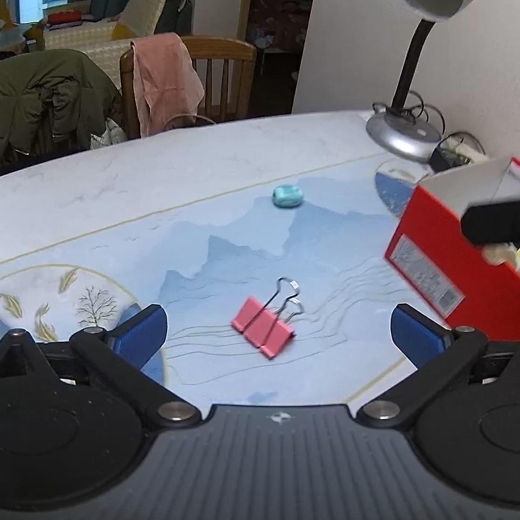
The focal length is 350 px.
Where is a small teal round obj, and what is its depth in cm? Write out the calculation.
Pixel: (288, 196)
Edge pixels: (271, 196), (303, 196)
Apparent span = 303 − 271 = 32 px
Actual span ≈ 4.0 cm
Depth = focal length × actual span ÷ apparent span = 350 × 4.0 ÷ 32 = 43.8 cm
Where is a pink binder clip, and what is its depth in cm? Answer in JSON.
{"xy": [263, 333], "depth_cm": 28.9}
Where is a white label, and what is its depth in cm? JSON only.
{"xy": [426, 277], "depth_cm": 34.8}
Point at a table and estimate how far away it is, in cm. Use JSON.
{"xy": [50, 203], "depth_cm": 37.9}
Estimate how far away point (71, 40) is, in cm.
175.9
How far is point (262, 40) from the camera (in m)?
3.071
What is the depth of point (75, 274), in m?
0.313
